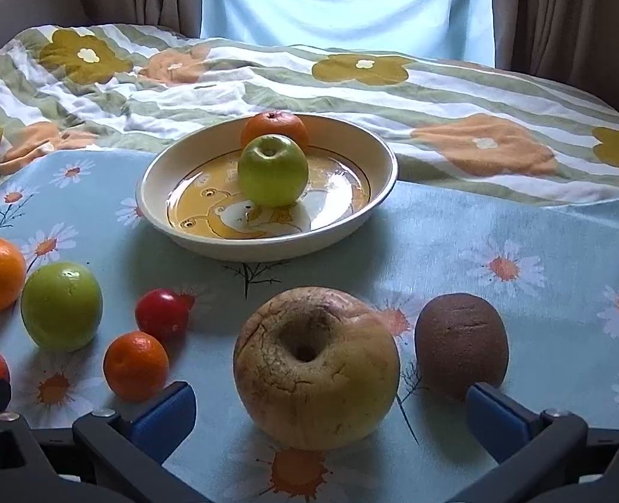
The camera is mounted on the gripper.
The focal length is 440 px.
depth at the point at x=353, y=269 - 0.288m
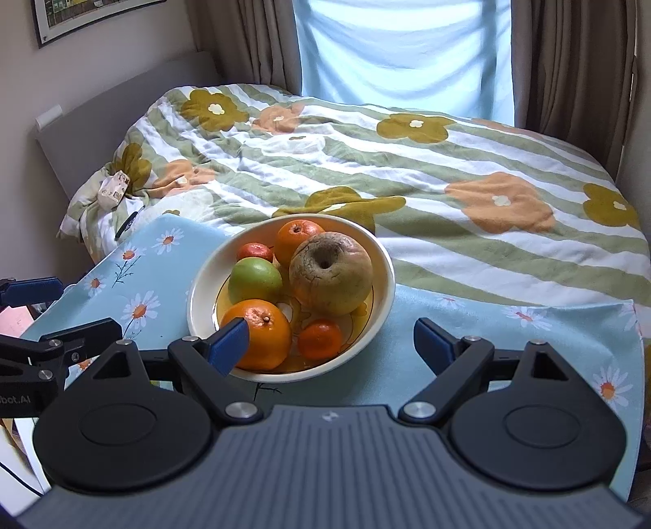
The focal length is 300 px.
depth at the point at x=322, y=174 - 0.850m
